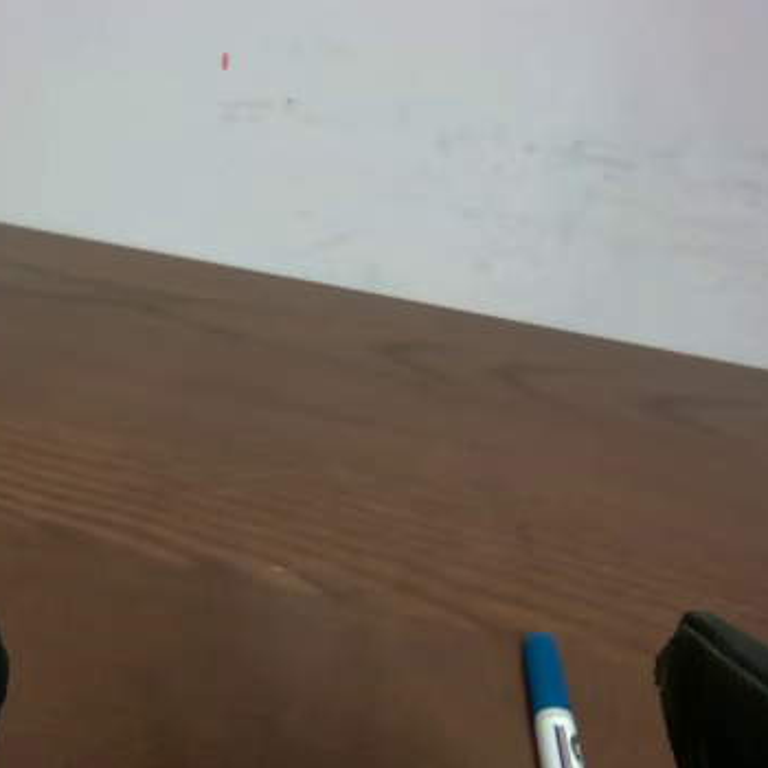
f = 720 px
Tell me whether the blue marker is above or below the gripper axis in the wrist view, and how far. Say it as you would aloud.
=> fifteen centimetres down
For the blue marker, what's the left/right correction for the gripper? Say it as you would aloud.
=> eight centimetres to the right
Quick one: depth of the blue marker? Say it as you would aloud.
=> twenty-six centimetres
